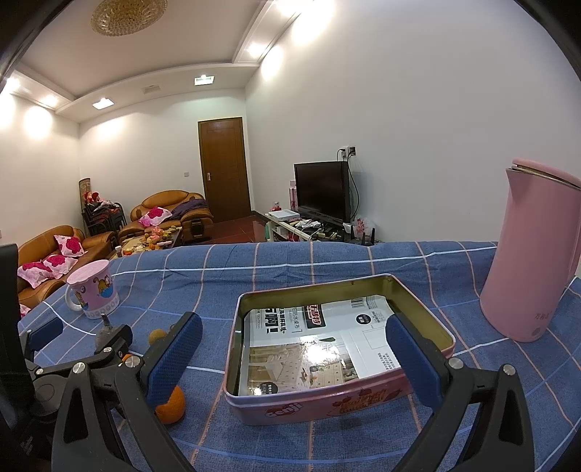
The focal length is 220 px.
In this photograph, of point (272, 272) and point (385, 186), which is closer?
point (272, 272)

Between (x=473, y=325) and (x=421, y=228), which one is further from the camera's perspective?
(x=421, y=228)

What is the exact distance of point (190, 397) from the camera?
16.7 cm

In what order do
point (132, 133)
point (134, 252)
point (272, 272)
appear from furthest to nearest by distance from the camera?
point (132, 133) → point (134, 252) → point (272, 272)

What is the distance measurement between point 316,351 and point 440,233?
112.2 centimetres

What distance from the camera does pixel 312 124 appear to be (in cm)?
190.8

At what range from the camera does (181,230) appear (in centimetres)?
221.8

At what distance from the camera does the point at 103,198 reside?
3.027 metres

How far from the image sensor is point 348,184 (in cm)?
148.8

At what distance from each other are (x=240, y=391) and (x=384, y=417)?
0.133 m

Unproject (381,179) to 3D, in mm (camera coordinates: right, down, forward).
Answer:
(585, -462, 1341)

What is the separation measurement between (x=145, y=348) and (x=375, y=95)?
1641 mm

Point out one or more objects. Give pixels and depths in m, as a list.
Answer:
- tin (341, 403): 0.140 m

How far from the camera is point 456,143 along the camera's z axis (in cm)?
77.6

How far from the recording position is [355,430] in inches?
5.18

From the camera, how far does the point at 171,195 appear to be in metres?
3.404

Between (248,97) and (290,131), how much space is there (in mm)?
2066

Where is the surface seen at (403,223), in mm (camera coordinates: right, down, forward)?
(687, -164, 1253)
